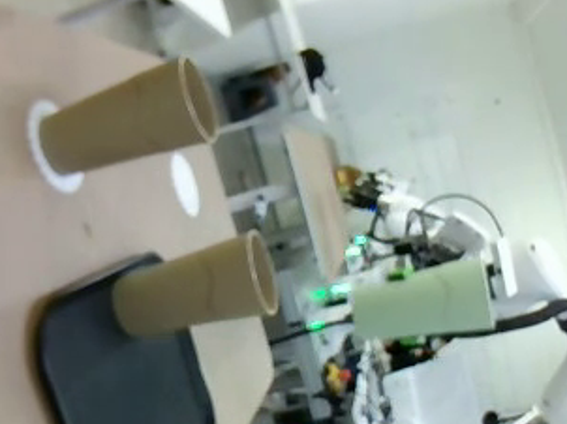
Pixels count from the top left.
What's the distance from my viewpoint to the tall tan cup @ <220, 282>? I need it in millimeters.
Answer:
~663 mm
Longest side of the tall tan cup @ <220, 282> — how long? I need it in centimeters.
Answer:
~17.2 cm
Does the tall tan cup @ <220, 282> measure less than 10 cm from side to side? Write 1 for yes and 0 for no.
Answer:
1
